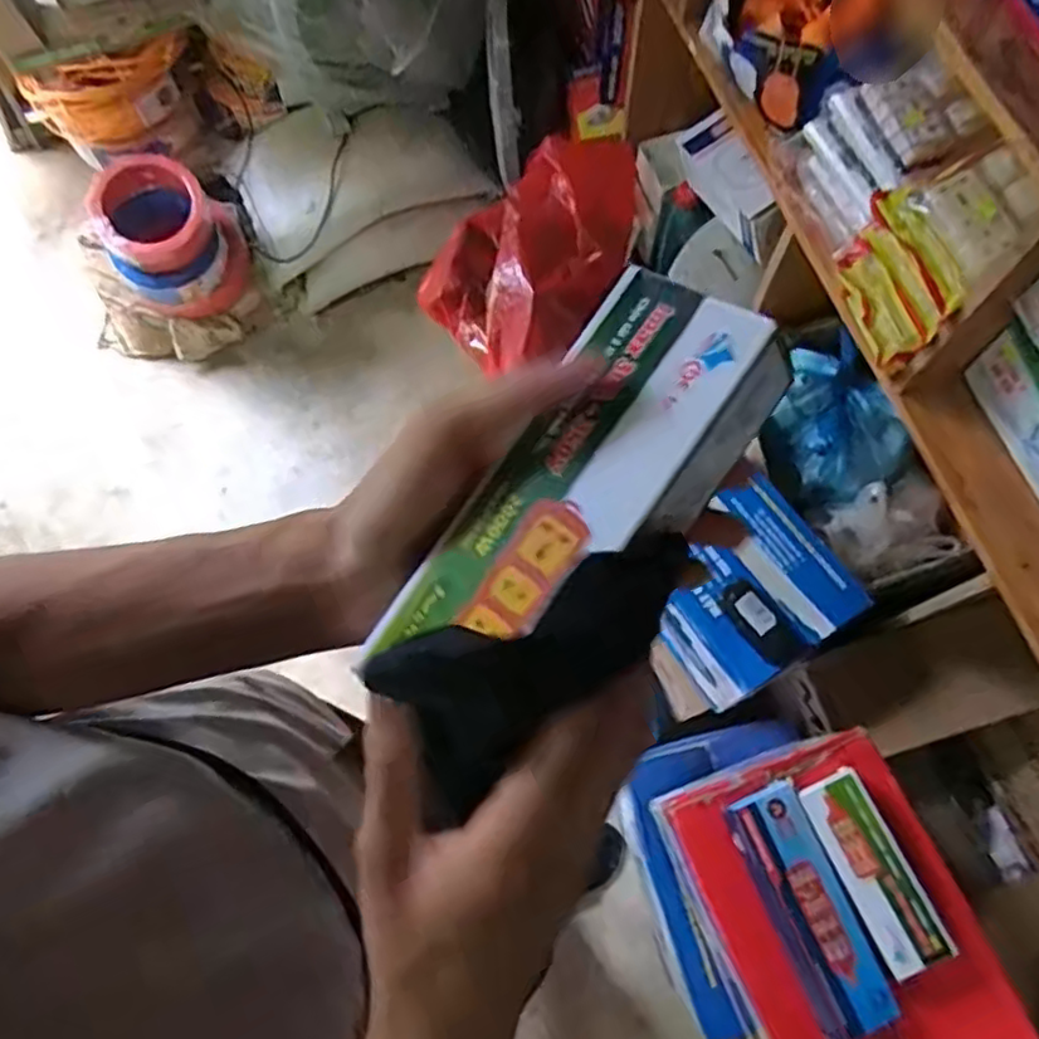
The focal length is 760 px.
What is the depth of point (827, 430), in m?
1.074
